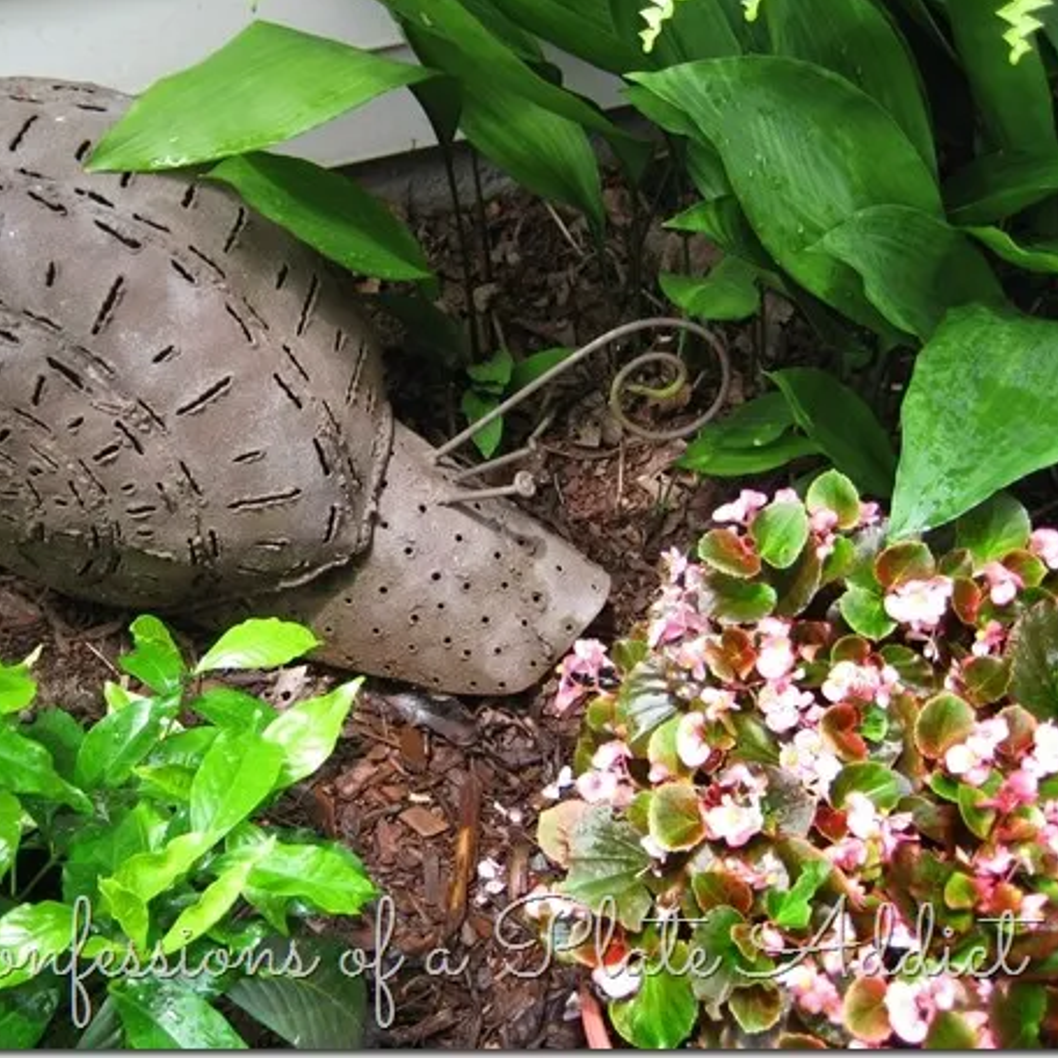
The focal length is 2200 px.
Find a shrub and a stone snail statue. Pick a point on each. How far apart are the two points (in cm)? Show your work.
Shrub: pixel (829, 790), depth ≈ 95.0 cm
Stone snail statue: pixel (177, 400), depth ≈ 108.2 cm
Offset across the image ≈ 33.9 cm
Depth offset = 108.2 - 95.0 = 13.2 cm
Distance = sqrt(offset across the image^2 + depth offset^2) = sqrt(33.9^2 + 13.2^2) = 36.4 cm
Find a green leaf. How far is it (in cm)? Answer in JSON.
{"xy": [247, 98], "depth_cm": 107.0}
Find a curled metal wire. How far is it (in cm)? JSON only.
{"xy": [613, 402], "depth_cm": 114.1}
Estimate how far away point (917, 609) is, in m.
0.980
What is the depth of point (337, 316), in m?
1.138
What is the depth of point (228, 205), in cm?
111.0
